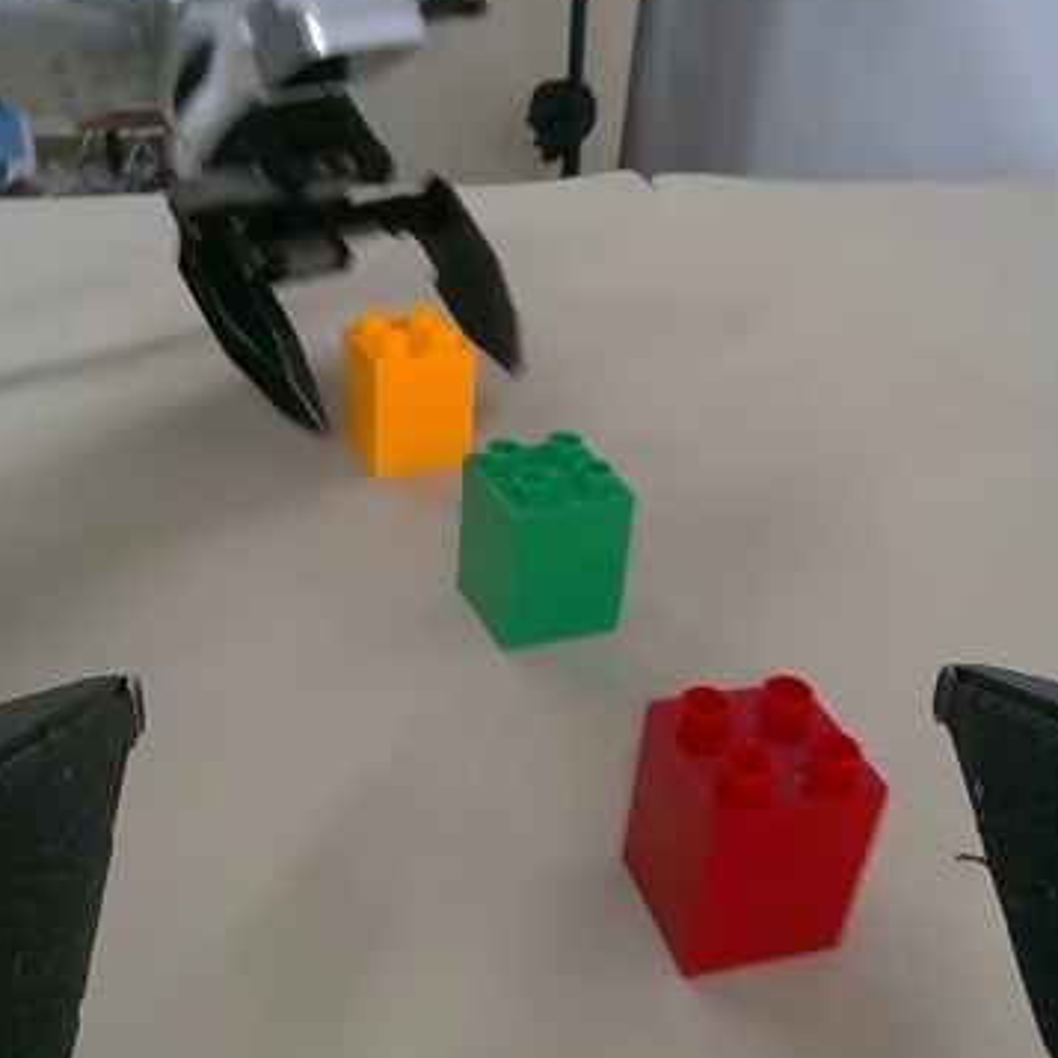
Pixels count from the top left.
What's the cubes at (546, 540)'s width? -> 1.6 inches
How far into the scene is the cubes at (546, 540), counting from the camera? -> 10.4 inches
